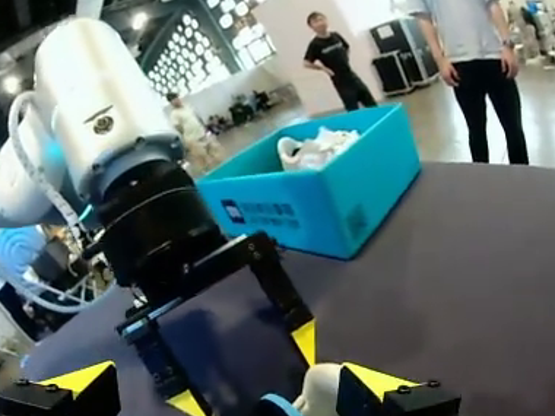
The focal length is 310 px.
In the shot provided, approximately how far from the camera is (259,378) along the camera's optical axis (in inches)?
11.98

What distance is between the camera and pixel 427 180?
0.54 metres

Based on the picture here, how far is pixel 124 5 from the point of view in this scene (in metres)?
5.37

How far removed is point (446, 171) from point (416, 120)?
3487 millimetres

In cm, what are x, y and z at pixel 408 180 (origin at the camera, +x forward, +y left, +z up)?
(54.7, -24.9, 5.9)

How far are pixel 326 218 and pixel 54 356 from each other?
2.213ft

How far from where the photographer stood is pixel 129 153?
7.39 inches

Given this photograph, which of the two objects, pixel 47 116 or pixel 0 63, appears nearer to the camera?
pixel 47 116

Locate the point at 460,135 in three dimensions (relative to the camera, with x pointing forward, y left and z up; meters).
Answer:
(2.657, -1.860, 0.795)

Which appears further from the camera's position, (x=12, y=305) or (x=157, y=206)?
(x=12, y=305)

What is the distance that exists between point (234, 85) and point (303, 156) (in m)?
6.94

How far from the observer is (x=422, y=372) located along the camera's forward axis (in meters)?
0.23

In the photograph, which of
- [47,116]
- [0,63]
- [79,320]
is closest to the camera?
[47,116]

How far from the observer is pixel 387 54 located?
4.75 metres

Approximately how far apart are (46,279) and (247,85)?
611.5cm

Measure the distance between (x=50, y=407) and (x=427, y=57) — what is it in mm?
6309

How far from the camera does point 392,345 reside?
10.99 inches

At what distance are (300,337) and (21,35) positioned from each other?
7005mm

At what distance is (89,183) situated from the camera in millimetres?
184

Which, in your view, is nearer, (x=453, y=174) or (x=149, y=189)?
(x=149, y=189)

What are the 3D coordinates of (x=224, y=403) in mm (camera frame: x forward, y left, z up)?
(286, 54, -215)

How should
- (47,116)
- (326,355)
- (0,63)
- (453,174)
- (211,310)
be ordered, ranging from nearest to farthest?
(47,116) < (326,355) < (211,310) < (453,174) < (0,63)

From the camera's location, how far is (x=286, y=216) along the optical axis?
484mm
